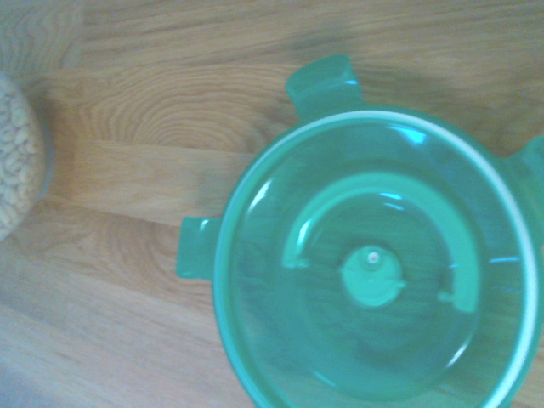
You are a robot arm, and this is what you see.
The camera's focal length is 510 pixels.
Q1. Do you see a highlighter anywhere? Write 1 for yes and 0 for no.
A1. 0

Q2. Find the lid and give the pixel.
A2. x=374, y=264

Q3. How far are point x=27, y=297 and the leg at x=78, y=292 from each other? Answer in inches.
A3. I can't spot any leg.

